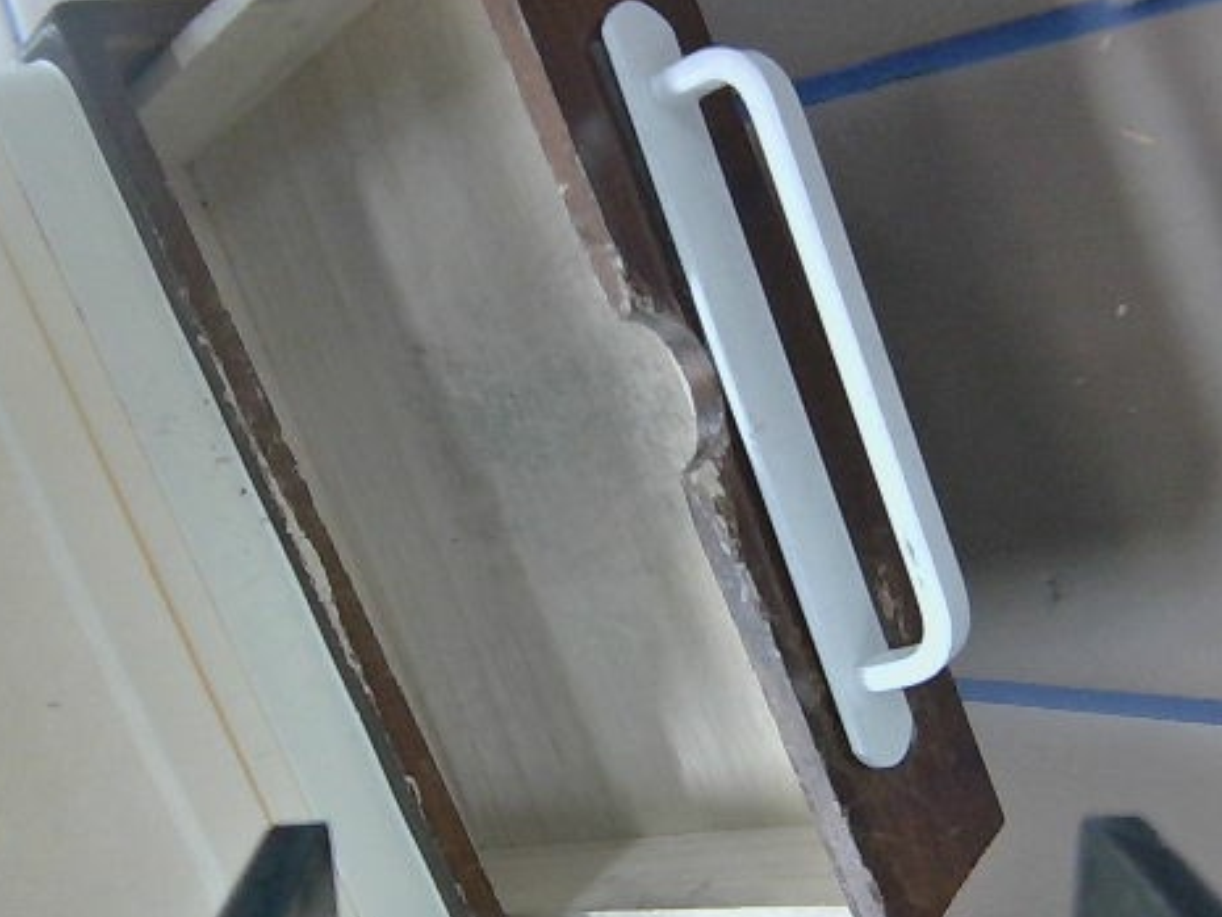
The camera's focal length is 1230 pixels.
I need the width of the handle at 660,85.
38 millimetres
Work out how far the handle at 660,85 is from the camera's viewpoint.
295 millimetres
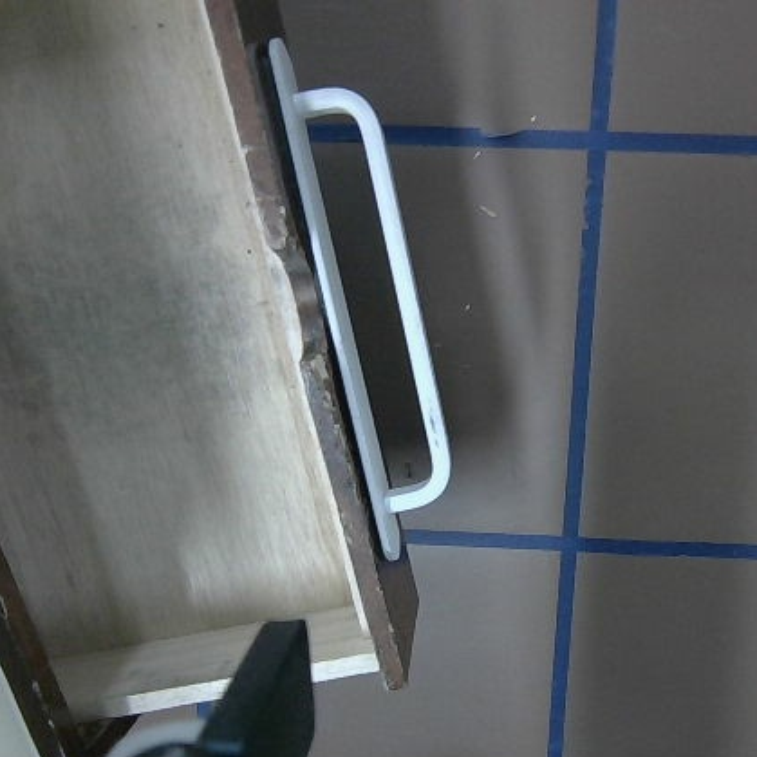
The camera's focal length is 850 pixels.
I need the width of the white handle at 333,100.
36 millimetres
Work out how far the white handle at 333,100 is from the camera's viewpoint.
312 millimetres
